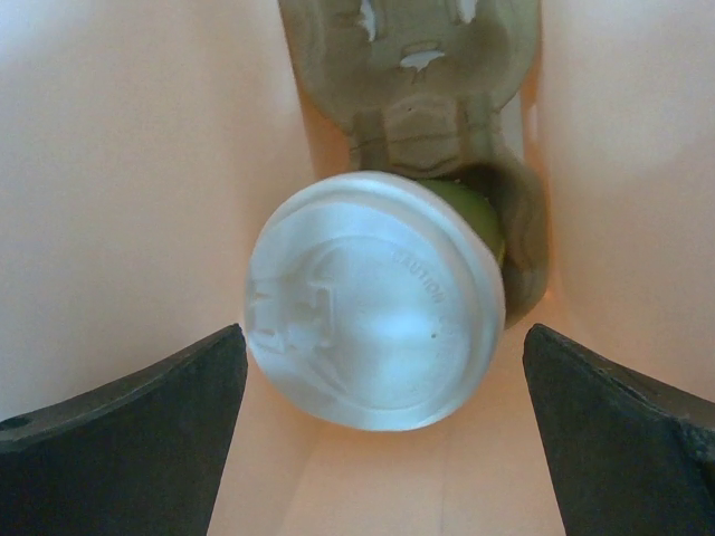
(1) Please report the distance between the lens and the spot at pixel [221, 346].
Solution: 130 mm
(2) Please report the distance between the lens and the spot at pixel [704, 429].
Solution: 63 mm
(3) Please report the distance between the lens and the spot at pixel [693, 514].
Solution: 63 mm
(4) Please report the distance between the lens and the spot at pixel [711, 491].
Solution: 59 mm
